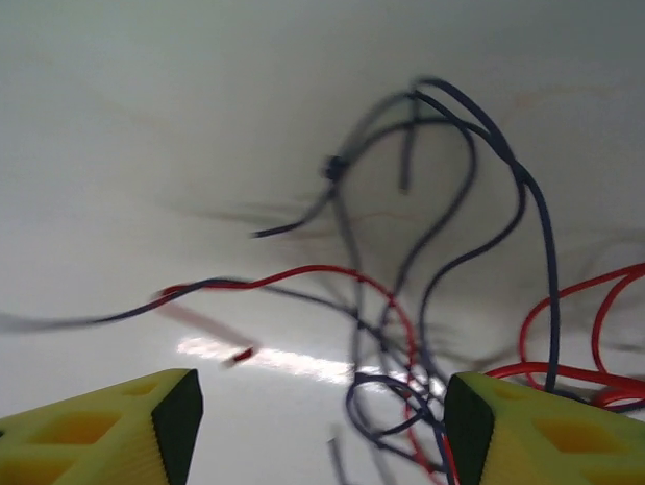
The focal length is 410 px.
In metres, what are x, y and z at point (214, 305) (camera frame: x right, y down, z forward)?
(-0.038, 0.022, 0.144)

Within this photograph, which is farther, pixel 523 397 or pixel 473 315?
pixel 473 315

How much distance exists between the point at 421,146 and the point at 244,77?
5.9 cm

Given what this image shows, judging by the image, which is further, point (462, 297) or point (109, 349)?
point (109, 349)

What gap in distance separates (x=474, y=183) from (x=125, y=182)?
116 millimetres

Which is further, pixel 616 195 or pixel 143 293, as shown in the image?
pixel 143 293

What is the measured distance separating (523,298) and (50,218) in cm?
16.7

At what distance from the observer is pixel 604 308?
119mm

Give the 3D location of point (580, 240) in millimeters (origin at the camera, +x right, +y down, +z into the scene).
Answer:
(74, -1, 117)

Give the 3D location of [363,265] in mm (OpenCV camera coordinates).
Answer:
(13, 7, 131)

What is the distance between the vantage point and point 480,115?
0.381ft

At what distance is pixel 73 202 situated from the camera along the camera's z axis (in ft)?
0.49

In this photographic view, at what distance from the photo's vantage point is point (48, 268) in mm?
156

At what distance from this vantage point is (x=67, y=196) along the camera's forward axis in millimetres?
148

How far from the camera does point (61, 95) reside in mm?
142

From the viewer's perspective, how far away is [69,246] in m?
0.15

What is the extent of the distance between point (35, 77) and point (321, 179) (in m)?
0.11

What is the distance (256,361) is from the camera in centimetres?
14.5

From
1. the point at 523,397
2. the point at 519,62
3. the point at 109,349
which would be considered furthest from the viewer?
the point at 109,349

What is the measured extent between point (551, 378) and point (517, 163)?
0.07 m

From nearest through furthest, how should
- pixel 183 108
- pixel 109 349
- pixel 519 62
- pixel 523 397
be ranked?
1. pixel 523 397
2. pixel 519 62
3. pixel 183 108
4. pixel 109 349

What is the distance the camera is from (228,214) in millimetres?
137

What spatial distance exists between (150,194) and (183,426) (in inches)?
3.34
